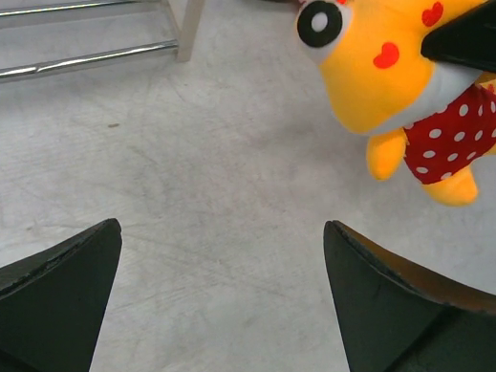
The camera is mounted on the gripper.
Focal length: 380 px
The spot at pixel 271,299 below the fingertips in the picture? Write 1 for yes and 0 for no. 1.
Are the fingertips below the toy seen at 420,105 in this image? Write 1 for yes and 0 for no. 1.
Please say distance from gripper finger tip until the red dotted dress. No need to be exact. 21 cm.
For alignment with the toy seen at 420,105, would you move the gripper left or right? Right.
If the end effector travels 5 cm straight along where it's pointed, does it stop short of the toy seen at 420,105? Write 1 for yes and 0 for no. 1
